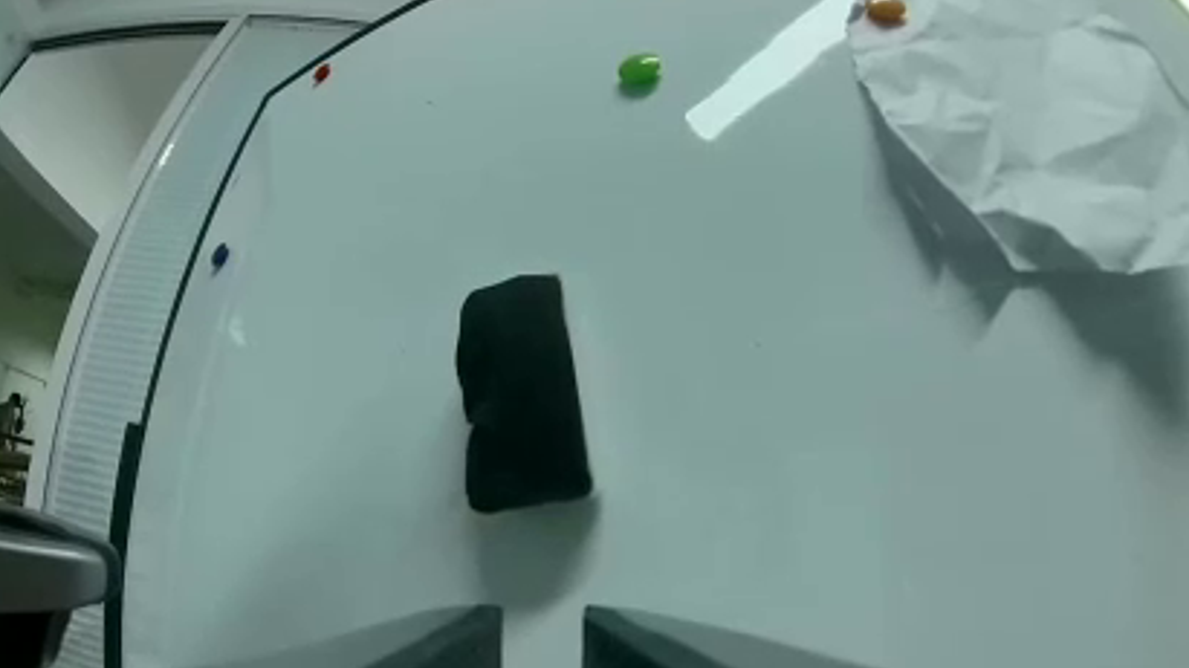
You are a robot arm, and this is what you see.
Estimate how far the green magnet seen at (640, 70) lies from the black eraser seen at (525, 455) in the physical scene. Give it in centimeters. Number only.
26.7
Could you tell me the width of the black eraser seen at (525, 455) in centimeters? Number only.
5.2
